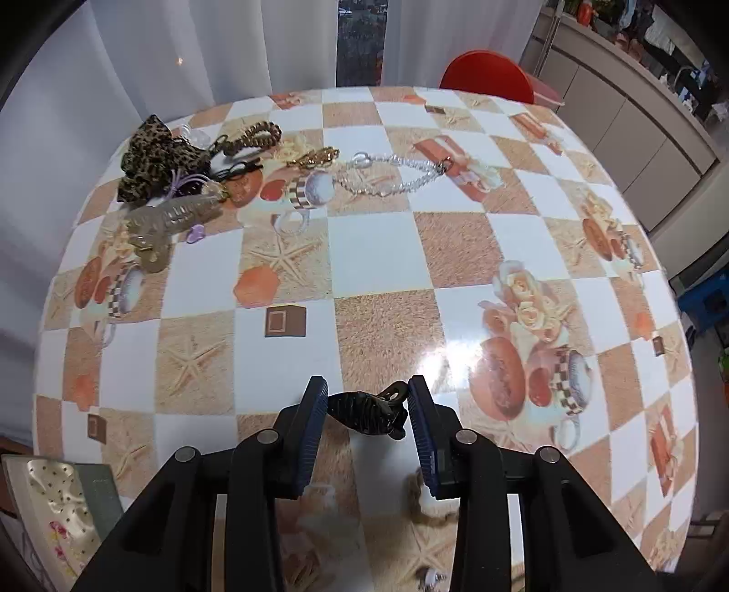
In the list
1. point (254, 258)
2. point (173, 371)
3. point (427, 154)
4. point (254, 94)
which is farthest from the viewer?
point (254, 94)

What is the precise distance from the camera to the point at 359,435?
14.2 centimetres

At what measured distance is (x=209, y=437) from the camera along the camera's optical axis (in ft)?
0.439

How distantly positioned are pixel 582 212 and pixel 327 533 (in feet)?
1.177

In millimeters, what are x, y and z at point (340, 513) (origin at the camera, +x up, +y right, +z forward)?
(-111, -15, 124)

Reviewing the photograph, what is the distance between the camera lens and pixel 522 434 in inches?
5.65

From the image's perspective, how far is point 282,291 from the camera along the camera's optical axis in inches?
6.77

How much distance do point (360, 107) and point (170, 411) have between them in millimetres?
351

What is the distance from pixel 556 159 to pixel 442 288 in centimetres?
27.5

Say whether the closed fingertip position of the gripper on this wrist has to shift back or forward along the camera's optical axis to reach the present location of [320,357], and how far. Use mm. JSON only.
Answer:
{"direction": "forward", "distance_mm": 27}

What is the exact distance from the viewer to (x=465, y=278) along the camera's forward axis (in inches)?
7.21

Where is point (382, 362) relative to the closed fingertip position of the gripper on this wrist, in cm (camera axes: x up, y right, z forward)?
(0.5, 0.9, 2.8)

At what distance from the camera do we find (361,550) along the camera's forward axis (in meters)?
0.115

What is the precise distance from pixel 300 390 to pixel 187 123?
38.6 cm

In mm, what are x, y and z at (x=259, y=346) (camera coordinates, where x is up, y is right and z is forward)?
(-21, -64, 157)

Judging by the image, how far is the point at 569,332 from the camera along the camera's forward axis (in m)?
0.171

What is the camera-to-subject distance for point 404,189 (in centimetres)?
21.3

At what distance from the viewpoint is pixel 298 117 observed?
0.842 feet

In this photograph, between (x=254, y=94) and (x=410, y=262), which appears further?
(x=254, y=94)

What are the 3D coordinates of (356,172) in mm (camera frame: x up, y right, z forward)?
(116, -9, 218)

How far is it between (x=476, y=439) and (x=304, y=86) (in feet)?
1.506

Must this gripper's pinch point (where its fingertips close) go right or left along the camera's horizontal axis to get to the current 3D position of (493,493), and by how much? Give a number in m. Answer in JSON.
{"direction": "right", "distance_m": 0.030}

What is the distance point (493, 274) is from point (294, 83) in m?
0.381

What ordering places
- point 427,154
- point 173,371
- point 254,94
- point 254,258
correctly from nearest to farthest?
point 173,371 → point 254,258 → point 427,154 → point 254,94

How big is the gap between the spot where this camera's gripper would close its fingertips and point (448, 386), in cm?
5.4

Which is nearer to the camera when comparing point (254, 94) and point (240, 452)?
point (240, 452)

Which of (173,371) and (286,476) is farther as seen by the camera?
(173,371)
